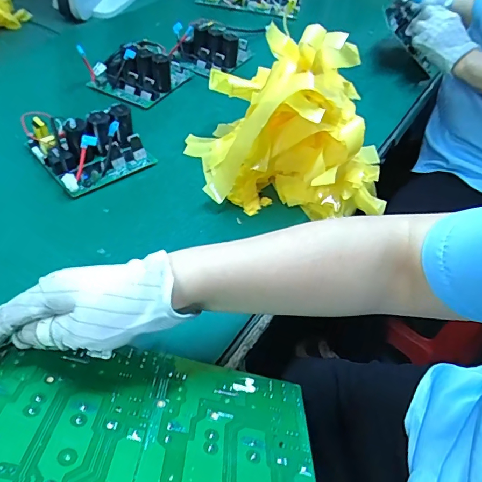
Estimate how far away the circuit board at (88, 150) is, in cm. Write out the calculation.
Endpoints: (30, 152), (130, 110)
Actual size ≈ 14.2 cm
Size in the image = sqrt((130 - 30)^2 + (152 - 110)^2) = 108 px
Focal length ≈ 420 px
Distance from the camera = focal length * actual size / size in the image = 420 * 14.2 / 108 = 55.2 cm
